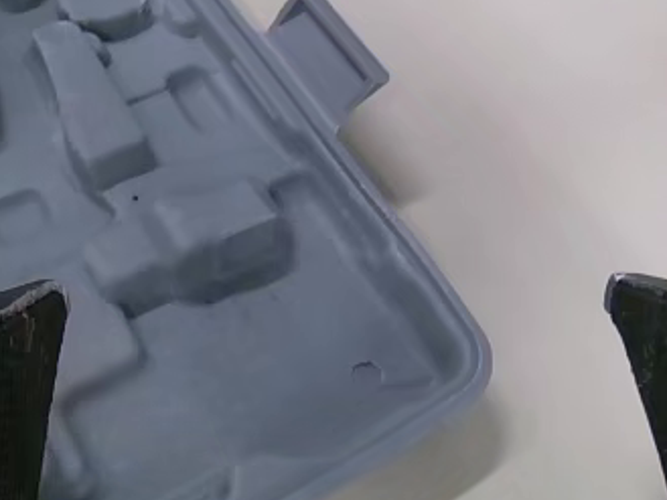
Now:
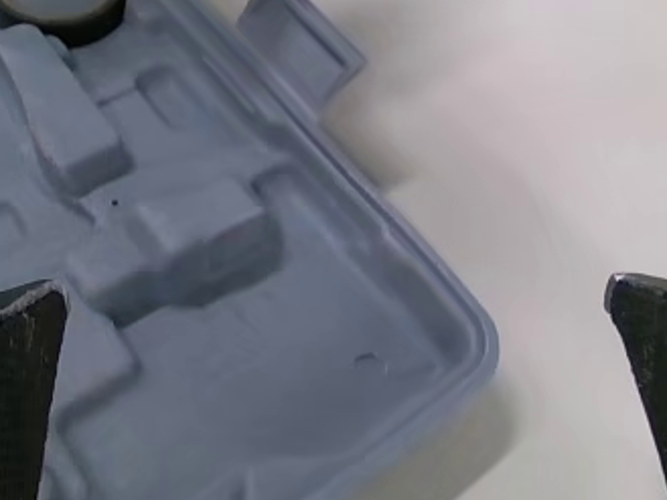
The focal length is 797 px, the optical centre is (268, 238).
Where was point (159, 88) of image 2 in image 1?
[189, 89]
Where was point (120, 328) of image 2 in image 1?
[130, 319]
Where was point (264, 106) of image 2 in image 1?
[287, 114]
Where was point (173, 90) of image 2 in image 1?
[202, 92]
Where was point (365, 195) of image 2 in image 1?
[377, 208]
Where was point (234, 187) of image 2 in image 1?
[249, 191]
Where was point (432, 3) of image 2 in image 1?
[466, 20]
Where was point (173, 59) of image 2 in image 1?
[204, 63]
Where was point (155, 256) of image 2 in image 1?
[167, 252]
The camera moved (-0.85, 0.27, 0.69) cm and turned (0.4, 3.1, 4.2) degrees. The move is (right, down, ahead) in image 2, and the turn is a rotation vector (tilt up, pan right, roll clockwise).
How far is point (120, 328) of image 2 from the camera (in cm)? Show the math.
In image 1: (130, 319)
Lens distortion: small
With the camera's turn undone = (130, 319) rotated by (-0.4, -3.1, -4.2) degrees = (92, 337)
Shift in x = 92 - 120 = -28 px
Pixels from centre = 92 - 268 = -176 px
Depth = (focal length * move right - pixels from centre * move ahead) / shift = (797 * (-0.85) - (-176) * 0.69) / (-28) = (-677.45 - (-121.44)) / (-28) = -556.01 / (-28) = 19.9 cm
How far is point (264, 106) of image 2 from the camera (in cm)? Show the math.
In image 1: (287, 114)
Lens distortion: small
With the camera's turn undone = (287, 114) rotated by (-0.4, -3.1, -4.2) degrees = (235, 120)
Shift in x = 235 - 264 = -29 px
Pixels from centre = 235 - 268 = -33 px
Depth = (focal length * move right - pixels from centre * move ahead) / shift = (797 * (-0.85) - (-33) * 0.69) / (-29) = (-677.45 - (-22.77)) / (-29) = -654.68 / (-29) = 22.6 cm
